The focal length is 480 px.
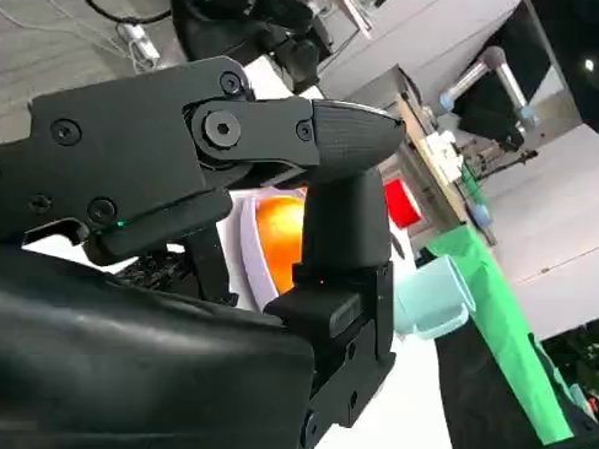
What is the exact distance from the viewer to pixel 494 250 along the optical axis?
276.0 centimetres

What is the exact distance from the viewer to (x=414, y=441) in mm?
458

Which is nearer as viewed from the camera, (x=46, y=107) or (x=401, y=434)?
(x=46, y=107)

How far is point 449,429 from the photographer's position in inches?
33.07

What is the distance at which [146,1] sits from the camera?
6.914 ft

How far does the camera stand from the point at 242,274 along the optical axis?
1.095 ft

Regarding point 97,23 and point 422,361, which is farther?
point 97,23

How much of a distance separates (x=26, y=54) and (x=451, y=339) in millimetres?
1340

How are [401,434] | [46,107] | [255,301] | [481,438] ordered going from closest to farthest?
1. [46,107]
2. [255,301]
3. [401,434]
4. [481,438]

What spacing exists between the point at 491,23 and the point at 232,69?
2971mm

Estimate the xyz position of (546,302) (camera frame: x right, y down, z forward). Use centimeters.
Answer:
(133.7, 42.2, 252.8)

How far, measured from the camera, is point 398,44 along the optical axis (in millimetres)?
2732

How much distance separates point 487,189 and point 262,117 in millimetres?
3342

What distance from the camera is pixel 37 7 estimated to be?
150.4 cm

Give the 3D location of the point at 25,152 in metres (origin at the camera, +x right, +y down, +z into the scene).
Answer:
(-0.036, -0.009, 0.064)

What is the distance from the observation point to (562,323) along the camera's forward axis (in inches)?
101.04

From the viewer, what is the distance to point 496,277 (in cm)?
113.7

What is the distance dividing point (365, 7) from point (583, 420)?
5.588 ft

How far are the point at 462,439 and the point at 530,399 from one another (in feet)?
0.458

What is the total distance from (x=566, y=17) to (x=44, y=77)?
3.784 m

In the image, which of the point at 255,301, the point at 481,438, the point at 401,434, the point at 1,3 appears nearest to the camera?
the point at 255,301

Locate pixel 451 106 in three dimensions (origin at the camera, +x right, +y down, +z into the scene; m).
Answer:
(0.760, -0.594, 2.401)

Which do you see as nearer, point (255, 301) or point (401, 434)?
point (255, 301)
